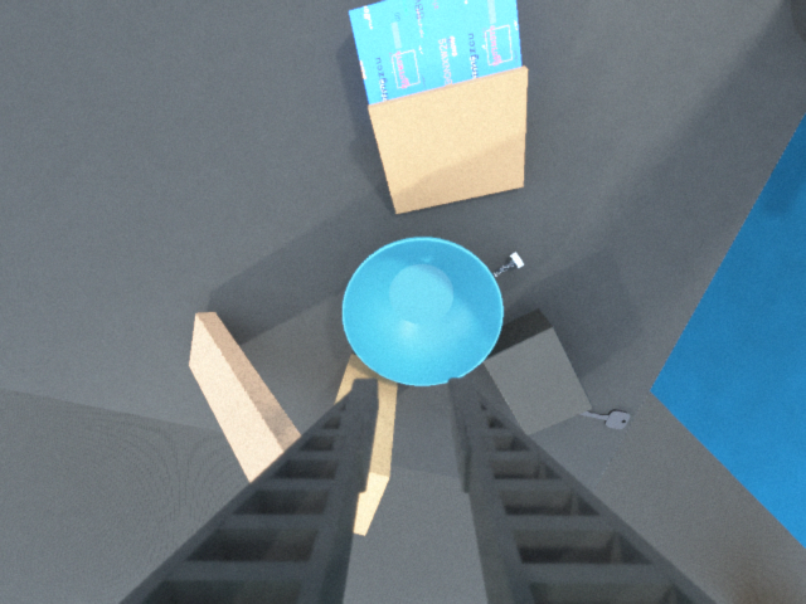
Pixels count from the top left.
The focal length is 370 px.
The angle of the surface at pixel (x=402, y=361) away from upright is 27°.
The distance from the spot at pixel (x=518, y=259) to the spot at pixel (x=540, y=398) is 0.117 m.
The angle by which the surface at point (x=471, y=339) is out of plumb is 31°.
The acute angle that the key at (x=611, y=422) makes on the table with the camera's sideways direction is 13°.
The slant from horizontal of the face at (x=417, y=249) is 48°.
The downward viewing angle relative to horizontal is 68°.
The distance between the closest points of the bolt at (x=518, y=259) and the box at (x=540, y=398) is 0.044 m.
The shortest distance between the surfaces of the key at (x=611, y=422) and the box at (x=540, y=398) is 0.027 m.
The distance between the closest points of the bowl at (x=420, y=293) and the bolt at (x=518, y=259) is 0.020 m.
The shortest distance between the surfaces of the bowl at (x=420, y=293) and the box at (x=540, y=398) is 0.008 m.
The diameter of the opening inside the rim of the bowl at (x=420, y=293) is 0.116 m.
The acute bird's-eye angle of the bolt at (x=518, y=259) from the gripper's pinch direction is 35°.
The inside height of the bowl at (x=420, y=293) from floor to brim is 0.048 m.
